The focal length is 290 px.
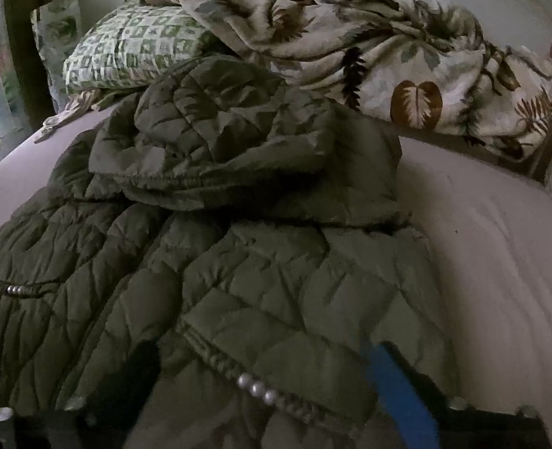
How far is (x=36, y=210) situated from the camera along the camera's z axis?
0.268 m

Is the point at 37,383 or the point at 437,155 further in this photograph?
the point at 437,155

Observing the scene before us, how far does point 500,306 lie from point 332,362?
0.741ft

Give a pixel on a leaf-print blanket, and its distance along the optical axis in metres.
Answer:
(376, 57), 0.508 metres

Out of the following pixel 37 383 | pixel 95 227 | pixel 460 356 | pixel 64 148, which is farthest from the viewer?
pixel 64 148

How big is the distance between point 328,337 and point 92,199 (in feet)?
0.926

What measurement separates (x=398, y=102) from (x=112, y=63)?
26.09 inches

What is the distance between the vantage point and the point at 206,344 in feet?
0.559

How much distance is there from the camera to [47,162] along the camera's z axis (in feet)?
1.248

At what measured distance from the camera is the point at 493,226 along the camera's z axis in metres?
0.339

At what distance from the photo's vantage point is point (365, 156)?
1.051ft

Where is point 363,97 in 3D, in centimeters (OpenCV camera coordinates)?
(18.2, -26.8, 54.6)

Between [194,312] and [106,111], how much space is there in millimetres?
617

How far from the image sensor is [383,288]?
0.676 ft

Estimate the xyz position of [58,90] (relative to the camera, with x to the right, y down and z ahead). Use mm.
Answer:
(-777, -526, 752)

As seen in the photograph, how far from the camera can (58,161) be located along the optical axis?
28.8 cm

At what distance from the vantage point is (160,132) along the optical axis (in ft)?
0.855

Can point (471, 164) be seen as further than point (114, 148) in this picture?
Yes
